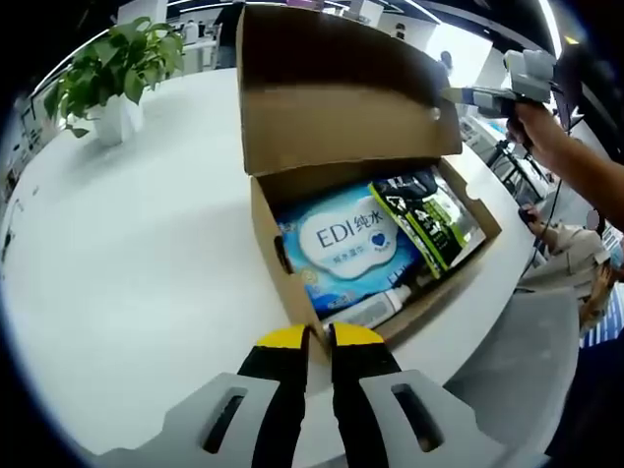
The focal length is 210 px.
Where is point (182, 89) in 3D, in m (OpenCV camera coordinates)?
(-0.460, -0.500, 0.488)

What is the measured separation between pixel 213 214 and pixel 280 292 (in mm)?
134

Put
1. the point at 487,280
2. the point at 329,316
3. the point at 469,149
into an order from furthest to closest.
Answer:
the point at 469,149, the point at 487,280, the point at 329,316

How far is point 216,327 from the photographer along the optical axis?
0.569 ft

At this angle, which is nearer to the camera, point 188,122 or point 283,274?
point 283,274

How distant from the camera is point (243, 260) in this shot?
8.64 inches

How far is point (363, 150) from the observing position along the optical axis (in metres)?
0.195

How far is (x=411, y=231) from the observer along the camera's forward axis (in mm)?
191

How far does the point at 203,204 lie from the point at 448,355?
14.76 inches

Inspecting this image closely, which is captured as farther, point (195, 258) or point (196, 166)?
point (196, 166)

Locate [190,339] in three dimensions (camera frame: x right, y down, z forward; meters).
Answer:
(-0.121, 0.104, 0.160)

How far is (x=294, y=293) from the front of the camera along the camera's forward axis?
0.134m

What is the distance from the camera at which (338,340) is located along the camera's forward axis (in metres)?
0.087

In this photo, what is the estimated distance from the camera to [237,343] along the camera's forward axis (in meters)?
0.170

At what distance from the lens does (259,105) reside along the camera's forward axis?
0.141 metres

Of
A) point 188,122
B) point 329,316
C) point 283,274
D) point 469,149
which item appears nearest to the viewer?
point 283,274

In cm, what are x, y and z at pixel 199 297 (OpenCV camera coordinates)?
(-11.7, 6.6, 18.6)

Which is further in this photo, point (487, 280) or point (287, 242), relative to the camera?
point (487, 280)

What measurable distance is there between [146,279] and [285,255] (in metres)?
0.183

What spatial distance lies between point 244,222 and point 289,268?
13.7 cm

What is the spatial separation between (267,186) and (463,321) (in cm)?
30.3

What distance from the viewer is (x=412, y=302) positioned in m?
0.197

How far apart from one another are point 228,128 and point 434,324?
48.5 centimetres
